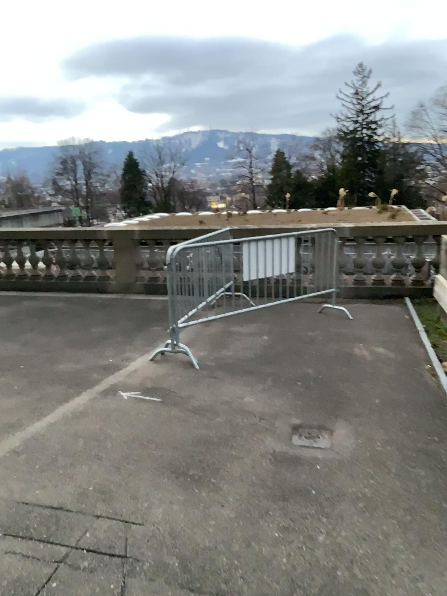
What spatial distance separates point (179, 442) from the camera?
328 centimetres

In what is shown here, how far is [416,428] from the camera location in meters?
3.39

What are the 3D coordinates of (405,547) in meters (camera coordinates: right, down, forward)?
(0.84, 1.18, 2.29)

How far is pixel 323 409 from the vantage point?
12.2 ft

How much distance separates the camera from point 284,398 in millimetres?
3949

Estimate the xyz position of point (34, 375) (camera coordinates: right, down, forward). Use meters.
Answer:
(-1.73, 0.77, 4.57)

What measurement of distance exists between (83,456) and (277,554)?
4.63 ft

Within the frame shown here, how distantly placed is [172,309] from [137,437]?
1.80 meters

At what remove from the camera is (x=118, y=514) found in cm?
255

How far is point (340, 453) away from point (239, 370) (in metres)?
1.57

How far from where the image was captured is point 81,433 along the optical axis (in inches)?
134

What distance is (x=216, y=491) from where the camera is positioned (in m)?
2.74

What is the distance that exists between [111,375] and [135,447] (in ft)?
4.52

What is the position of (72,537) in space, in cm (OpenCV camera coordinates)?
(-72, 119, 238)

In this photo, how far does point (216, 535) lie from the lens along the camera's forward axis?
7.84 feet

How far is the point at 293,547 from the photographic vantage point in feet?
7.59

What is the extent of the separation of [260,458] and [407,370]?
195 centimetres
